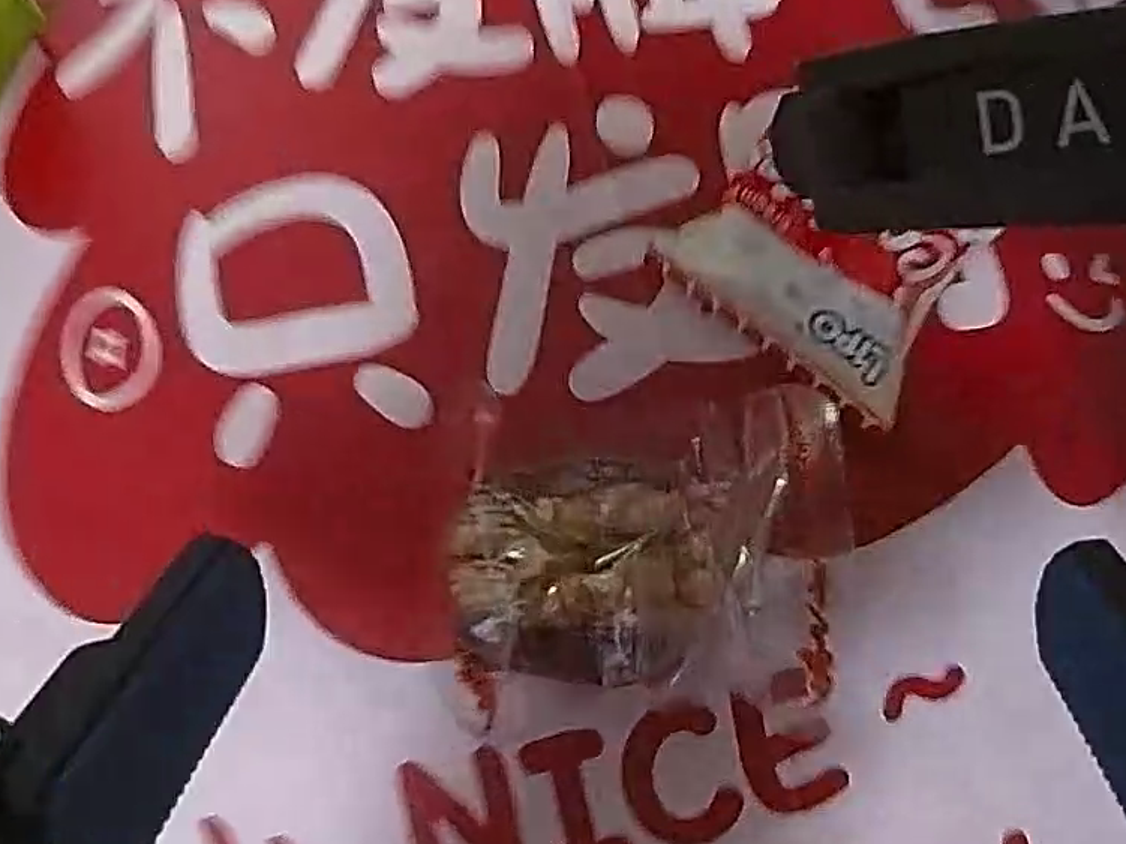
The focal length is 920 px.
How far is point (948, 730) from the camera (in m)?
0.179
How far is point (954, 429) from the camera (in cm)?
21.1
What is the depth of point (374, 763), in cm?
16.4
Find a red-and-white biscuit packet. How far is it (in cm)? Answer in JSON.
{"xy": [841, 308], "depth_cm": 20.1}
